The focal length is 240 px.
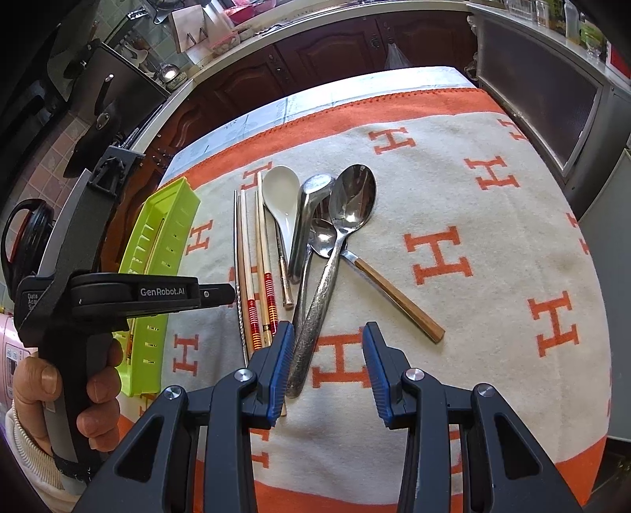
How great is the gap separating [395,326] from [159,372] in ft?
0.902

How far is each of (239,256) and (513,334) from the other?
26.2cm

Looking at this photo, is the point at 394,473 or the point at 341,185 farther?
the point at 341,185

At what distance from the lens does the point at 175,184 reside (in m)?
0.301

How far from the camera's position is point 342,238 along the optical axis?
20.7 cm

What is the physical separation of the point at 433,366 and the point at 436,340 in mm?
19

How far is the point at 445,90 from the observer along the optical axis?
25.2cm

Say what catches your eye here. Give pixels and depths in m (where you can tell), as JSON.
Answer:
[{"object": "chopsticks", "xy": [259, 257], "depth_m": 0.232}, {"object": "appliance", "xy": [544, 99]}]

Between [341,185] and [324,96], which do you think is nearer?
[341,185]

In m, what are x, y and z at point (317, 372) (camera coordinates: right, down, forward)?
(-0.007, 0.078, 0.175)

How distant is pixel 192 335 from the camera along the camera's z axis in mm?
231

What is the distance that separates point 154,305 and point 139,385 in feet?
0.602

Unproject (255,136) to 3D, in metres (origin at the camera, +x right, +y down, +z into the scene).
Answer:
(-0.118, -0.224, 0.345)

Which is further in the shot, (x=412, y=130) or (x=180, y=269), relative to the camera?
(x=180, y=269)

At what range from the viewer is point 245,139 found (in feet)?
1.156

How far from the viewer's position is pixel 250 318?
0.210 meters

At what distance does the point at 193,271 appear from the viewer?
0.268 meters

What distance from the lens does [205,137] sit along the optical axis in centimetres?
45.3
